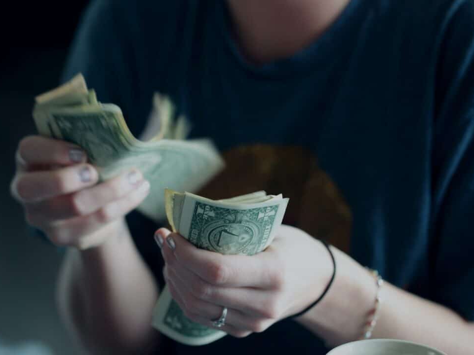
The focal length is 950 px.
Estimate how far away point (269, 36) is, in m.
0.835
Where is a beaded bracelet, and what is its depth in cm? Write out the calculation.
Pixel: (375, 308)
Edges: (368, 338), (378, 272)
Span in pixels = √((378 − 368)² + (338 − 272)²) = 67 px
Actual span ≈ 4.9 cm
Distance = focal length × actual span / span in pixels = 950 × 4.9 / 67 = 69.5 cm
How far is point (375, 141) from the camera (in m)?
0.785
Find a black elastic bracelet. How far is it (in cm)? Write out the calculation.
Pixel: (327, 286)
Edges: (299, 316), (334, 255)
Span in pixels = √((334 − 299)² + (316 − 255)²) = 70 px
Actual span ≈ 5.0 cm
Distance = focal length × actual span / span in pixels = 950 × 5.0 / 70 = 67.9 cm
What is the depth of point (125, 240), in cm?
80.5
